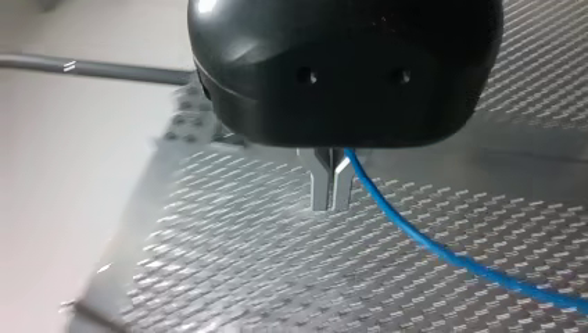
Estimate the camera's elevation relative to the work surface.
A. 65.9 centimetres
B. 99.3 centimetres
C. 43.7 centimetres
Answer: C
